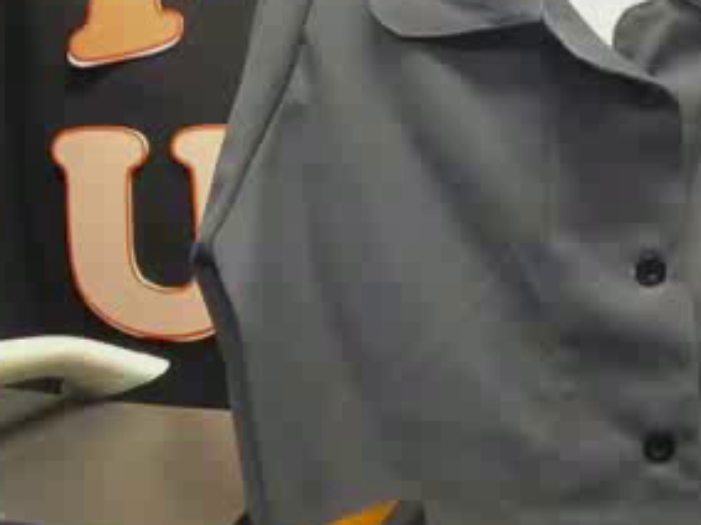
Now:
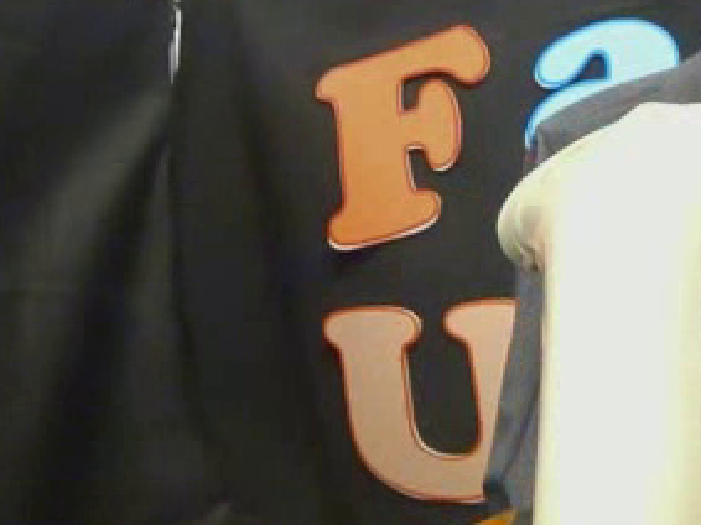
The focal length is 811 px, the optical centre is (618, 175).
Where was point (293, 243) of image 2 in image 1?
[33, 59]
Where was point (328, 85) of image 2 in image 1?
out of view
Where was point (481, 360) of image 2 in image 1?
[202, 185]
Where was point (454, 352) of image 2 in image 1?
[177, 178]
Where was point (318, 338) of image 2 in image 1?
[45, 156]
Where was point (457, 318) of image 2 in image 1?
[183, 142]
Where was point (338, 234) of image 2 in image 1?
[78, 49]
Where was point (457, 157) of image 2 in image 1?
out of view
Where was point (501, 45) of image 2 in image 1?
out of view
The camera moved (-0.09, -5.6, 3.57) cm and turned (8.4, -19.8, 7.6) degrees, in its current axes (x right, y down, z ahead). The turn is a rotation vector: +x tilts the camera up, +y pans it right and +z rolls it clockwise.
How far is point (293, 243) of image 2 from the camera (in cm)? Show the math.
In image 1: (33, 59)
Lens distortion: too large to triangulate
Depth ≈ 118.3 cm
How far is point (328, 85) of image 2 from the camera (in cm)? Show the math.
In image 1: out of view, so can't triangulate
Depth ≈ 124.2 cm
